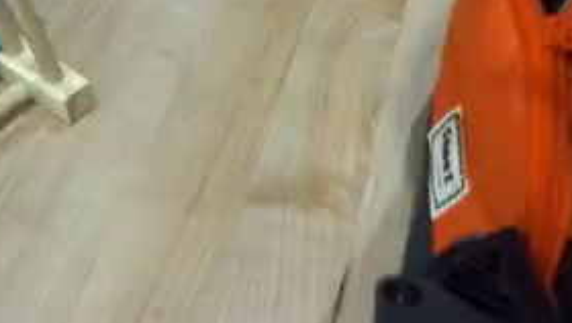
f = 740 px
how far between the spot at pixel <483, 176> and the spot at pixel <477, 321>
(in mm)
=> About 96mm
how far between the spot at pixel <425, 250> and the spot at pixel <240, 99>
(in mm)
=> About 112mm
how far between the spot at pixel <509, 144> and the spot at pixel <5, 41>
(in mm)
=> About 216mm
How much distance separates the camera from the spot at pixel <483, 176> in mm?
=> About 220mm
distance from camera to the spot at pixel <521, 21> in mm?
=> About 216mm
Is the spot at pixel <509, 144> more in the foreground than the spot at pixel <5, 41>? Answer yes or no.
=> Yes
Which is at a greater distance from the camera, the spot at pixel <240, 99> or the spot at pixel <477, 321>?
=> The spot at pixel <240, 99>
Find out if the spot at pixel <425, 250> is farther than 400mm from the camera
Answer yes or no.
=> No
